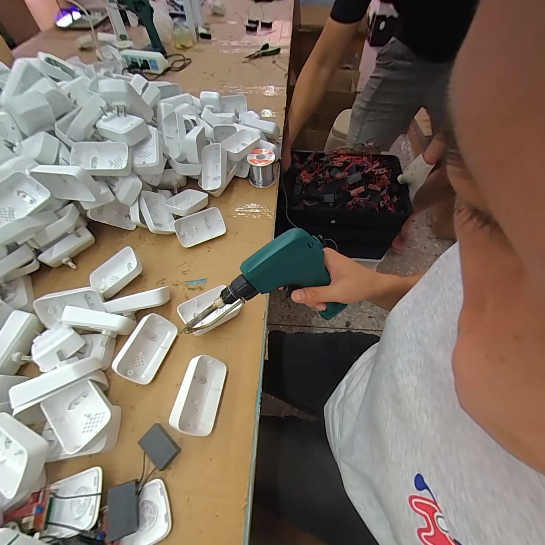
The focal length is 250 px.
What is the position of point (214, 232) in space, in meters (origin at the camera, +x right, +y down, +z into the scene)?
(-0.122, -0.084, 0.534)

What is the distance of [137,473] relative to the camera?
1.036 feet

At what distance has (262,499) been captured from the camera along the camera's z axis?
1.510ft

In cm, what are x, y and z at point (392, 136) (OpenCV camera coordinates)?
(49.9, -56.8, 107.2)

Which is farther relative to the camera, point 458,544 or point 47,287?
point 47,287

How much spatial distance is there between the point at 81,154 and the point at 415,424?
2.083ft

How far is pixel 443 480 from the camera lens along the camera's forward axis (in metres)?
0.187

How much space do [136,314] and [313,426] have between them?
0.433 meters

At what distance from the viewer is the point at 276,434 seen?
52.9cm

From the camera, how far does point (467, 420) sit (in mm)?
187

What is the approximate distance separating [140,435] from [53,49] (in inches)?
63.73

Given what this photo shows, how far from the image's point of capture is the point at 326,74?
0.855 meters

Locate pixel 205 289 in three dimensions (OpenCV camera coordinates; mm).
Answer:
(-126, 31, 468)

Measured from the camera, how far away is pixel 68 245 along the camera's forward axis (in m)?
0.466

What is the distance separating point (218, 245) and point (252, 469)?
38.1cm

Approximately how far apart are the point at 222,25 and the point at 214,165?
1.168 m

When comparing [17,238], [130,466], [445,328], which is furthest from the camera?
[17,238]

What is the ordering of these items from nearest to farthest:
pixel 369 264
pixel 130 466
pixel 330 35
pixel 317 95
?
1. pixel 130 466
2. pixel 330 35
3. pixel 317 95
4. pixel 369 264

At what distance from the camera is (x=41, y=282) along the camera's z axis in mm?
475

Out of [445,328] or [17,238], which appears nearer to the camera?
[445,328]

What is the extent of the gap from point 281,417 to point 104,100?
28.72 inches

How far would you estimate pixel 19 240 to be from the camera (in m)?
0.409
